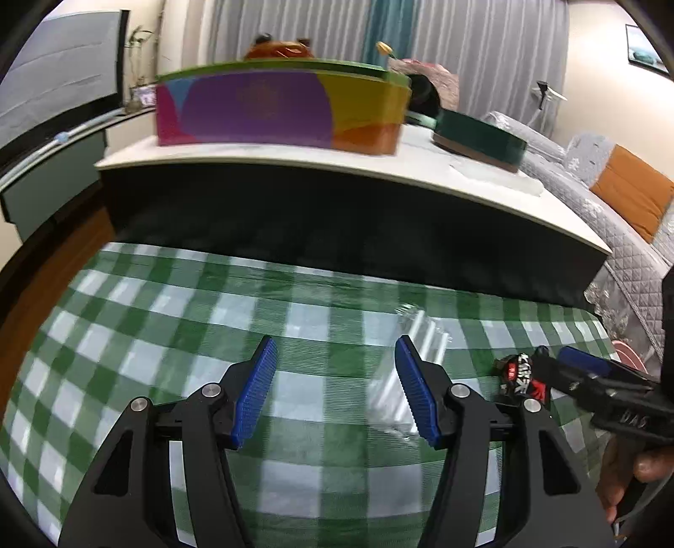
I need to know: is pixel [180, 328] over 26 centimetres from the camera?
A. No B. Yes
A
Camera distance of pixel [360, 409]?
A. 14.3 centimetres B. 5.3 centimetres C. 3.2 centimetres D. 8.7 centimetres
A
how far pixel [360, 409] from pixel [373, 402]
1.0 centimetres
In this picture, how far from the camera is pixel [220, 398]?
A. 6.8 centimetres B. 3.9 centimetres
A
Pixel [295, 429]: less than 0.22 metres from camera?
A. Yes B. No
A
